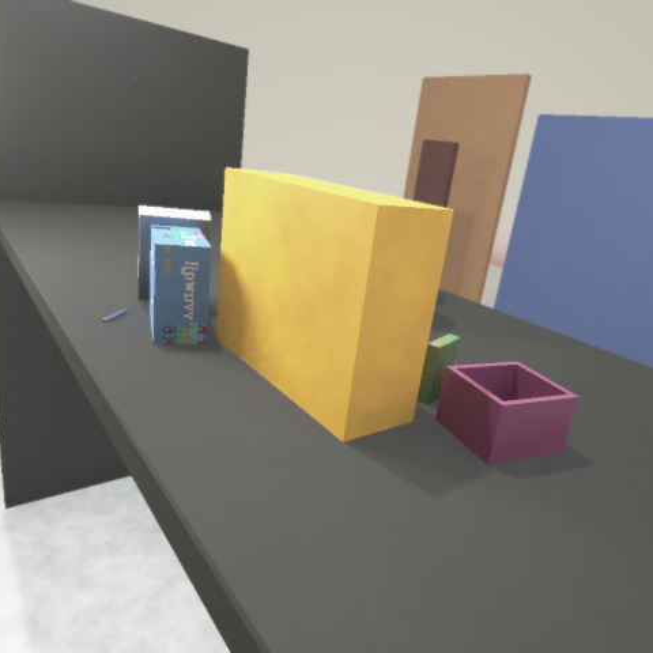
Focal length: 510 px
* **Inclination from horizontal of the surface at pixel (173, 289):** 90 deg
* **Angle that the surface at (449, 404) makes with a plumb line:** 0 deg
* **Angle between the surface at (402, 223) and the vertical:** 0 deg
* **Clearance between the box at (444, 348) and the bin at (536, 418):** 21 mm
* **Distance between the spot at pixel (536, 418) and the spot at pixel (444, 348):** 91 mm
